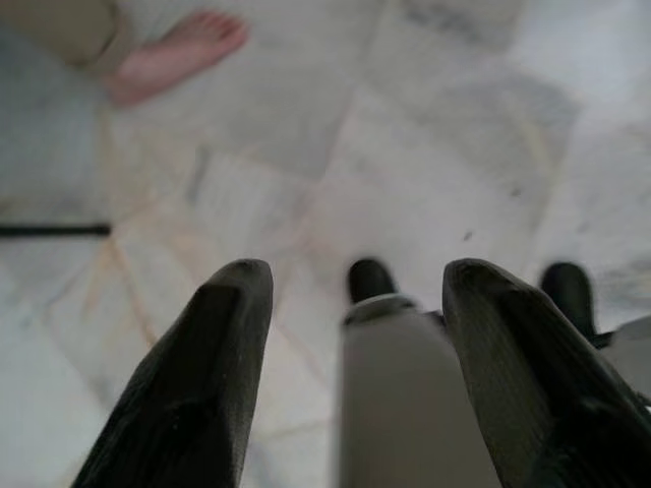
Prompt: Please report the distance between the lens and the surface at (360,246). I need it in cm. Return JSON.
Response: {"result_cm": 64.5}

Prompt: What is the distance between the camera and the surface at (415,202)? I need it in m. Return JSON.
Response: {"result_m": 0.634}

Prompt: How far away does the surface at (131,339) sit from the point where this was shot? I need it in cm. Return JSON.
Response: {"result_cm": 68.8}

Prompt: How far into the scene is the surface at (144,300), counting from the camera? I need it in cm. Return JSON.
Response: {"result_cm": 68.6}

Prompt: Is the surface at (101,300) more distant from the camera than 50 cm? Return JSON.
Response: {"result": true}

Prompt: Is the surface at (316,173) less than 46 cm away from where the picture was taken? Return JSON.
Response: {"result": false}

